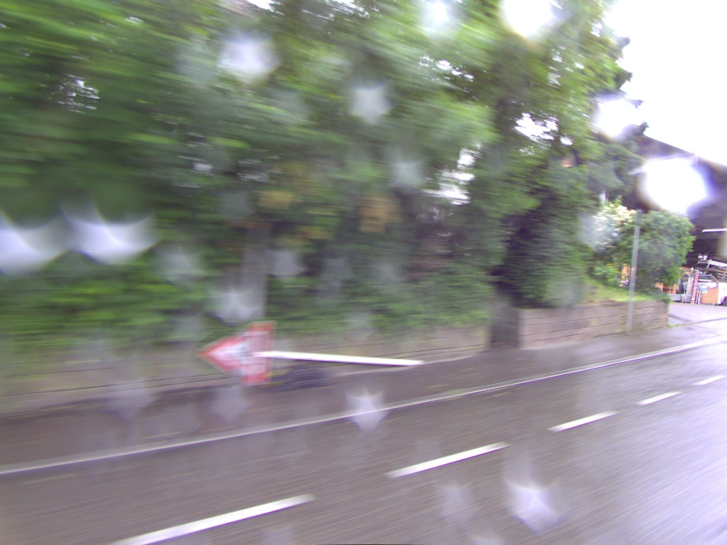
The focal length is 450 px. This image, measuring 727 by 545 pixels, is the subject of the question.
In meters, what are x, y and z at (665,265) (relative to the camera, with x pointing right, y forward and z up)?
(8.81, 12.83, 0.21)

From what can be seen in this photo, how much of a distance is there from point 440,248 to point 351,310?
186 cm

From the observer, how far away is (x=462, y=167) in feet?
20.8

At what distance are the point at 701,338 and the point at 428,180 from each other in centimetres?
958

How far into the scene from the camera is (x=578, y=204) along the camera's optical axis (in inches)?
365

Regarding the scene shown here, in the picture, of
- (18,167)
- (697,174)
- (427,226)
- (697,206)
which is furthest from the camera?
(697,206)

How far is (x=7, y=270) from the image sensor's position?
4.73m

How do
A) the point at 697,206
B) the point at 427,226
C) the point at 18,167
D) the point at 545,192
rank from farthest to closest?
the point at 697,206 → the point at 545,192 → the point at 427,226 → the point at 18,167

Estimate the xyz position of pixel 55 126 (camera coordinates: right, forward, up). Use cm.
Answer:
(-284, 420, 130)

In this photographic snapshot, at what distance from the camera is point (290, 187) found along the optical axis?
566 centimetres

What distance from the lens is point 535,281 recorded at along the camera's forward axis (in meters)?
9.20

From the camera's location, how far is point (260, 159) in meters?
5.22

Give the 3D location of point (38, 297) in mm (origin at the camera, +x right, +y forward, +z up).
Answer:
(-3482, 4878, -261)

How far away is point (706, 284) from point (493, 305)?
2478 centimetres

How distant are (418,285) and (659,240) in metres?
9.21

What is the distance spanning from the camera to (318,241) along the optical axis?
6295mm

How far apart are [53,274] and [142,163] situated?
1549 mm

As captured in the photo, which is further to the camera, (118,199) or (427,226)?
(427,226)

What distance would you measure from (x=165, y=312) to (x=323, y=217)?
2.22 meters

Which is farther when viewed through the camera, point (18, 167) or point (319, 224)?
point (319, 224)

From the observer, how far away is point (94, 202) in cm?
493

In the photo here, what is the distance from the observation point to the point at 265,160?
17.9 feet

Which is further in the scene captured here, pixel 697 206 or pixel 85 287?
pixel 697 206
